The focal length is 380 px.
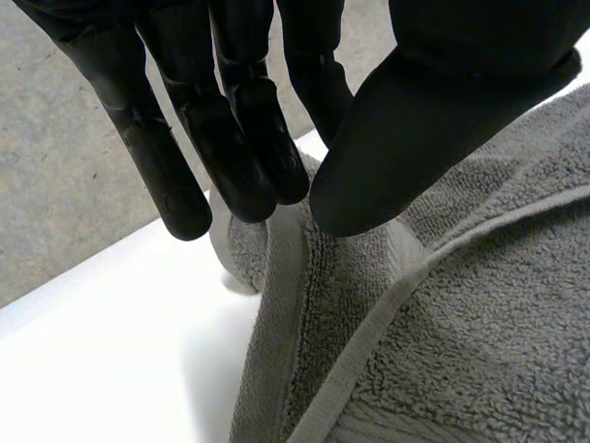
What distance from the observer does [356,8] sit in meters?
0.69

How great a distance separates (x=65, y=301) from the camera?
1.482ft

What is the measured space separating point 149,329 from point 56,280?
0.29 m

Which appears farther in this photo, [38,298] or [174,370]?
[38,298]

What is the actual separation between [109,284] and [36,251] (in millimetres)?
181

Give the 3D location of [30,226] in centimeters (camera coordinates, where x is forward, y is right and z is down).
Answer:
(52.9, -37.0, 0.7)

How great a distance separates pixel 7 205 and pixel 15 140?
0.09m

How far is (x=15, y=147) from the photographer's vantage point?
50.7 cm

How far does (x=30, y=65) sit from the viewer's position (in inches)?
19.68

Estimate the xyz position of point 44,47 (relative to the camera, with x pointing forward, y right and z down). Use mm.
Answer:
(503, -332, -231)

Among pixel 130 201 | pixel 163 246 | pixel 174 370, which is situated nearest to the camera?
pixel 174 370

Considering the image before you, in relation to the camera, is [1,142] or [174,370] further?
[1,142]

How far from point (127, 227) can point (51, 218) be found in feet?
0.33

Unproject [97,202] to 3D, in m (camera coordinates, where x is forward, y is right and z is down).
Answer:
(0.562, -0.292, -0.029)

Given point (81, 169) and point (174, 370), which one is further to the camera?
point (81, 169)

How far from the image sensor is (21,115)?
504 mm

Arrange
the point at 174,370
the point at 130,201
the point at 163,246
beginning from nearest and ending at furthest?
the point at 174,370
the point at 163,246
the point at 130,201

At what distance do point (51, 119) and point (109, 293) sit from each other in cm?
27.2

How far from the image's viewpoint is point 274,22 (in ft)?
2.08

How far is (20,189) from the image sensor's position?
20.36 inches

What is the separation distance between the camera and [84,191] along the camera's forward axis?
55.1 centimetres

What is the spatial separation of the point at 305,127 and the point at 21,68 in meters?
0.42

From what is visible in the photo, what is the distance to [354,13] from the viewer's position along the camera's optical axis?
695 millimetres
